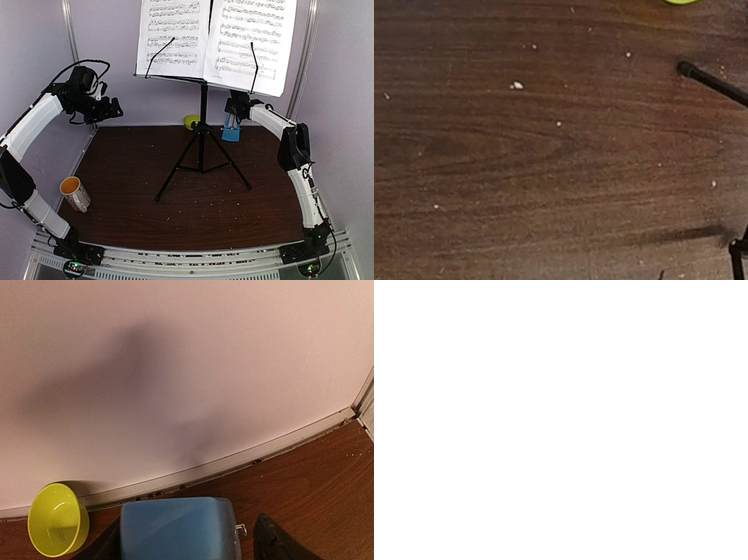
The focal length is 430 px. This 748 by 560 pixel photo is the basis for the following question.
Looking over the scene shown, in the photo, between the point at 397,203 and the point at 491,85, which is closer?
the point at 397,203

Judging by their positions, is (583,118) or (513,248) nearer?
(513,248)

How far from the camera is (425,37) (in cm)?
39.9

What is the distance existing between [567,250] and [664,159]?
0.485 ft

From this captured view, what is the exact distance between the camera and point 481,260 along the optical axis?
37.1cm

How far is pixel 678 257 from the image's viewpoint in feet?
1.458

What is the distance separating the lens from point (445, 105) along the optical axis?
39.2cm

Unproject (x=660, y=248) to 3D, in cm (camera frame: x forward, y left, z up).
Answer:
(43.8, -10.5, -11.4)

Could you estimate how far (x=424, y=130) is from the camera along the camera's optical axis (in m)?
0.379

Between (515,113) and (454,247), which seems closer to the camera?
(454,247)

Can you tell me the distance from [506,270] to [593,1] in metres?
0.309

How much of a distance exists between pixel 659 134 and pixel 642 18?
0.144m

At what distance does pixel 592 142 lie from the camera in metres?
0.438

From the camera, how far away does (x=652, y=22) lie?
50.5cm

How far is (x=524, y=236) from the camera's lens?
15.35 inches

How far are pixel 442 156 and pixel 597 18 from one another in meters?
0.235

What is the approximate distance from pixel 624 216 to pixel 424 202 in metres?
0.197

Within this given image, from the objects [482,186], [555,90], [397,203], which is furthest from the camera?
[555,90]

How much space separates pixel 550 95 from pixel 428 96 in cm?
12.1

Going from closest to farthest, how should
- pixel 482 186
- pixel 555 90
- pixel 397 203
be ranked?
pixel 397 203 < pixel 482 186 < pixel 555 90

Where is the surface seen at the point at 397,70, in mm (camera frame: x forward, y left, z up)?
(382, 153, 65)

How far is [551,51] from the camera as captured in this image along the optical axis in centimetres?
44.5

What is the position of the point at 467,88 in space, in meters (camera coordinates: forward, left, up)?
(0.403, 0.089, 0.049)
